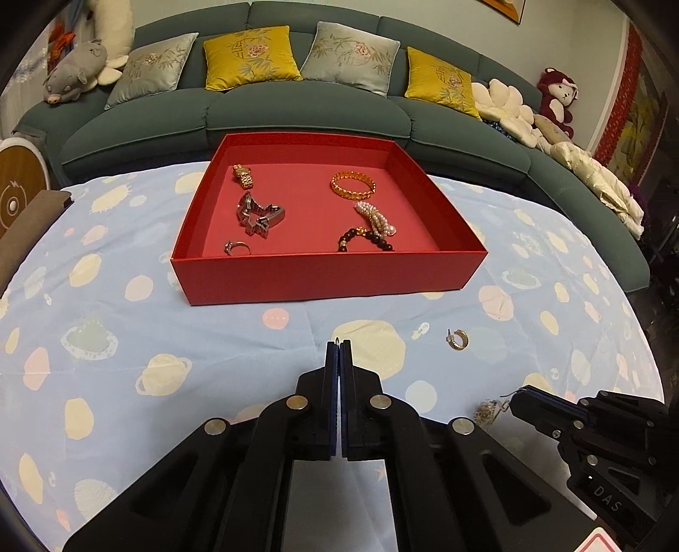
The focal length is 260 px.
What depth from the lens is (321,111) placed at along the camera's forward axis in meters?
0.716

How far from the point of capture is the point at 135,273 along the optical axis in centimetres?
18.4

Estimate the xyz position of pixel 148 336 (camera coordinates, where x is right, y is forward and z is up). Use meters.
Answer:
(-0.141, 0.153, -0.037)

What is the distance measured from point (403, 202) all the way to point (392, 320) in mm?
182

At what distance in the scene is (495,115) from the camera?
999 millimetres

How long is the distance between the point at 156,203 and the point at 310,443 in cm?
31.2

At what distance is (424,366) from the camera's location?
0.179 metres

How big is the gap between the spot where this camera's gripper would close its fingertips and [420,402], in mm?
77

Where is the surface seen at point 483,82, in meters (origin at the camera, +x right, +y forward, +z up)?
(0.914, 1.112, 1.298)

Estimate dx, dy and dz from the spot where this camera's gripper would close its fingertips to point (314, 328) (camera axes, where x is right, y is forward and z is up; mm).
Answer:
(-19, 56, 4)

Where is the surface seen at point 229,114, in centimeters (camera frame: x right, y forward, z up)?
(-35.5, 65.2, 54.4)

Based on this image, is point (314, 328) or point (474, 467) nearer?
point (474, 467)

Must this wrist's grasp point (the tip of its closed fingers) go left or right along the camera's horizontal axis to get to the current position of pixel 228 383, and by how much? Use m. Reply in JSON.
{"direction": "left", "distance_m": 0.071}

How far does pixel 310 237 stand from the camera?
0.247m

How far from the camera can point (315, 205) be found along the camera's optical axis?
11.09 inches

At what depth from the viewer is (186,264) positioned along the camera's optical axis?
0.467 feet

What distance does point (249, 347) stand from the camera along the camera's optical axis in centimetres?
16.7

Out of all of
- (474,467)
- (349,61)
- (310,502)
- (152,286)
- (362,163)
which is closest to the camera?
(474,467)

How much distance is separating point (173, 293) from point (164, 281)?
18mm

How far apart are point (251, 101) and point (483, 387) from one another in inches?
36.90

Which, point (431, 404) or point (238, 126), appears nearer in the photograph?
point (431, 404)

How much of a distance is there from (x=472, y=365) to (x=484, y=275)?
11.7 centimetres

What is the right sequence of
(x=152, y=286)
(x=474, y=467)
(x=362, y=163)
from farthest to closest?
(x=362, y=163) > (x=152, y=286) > (x=474, y=467)

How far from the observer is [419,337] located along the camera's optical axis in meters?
0.195

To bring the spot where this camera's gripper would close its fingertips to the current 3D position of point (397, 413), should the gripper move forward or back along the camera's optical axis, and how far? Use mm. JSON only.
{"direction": "back", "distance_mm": 58}

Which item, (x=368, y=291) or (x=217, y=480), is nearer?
(x=217, y=480)

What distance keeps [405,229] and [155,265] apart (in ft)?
0.840
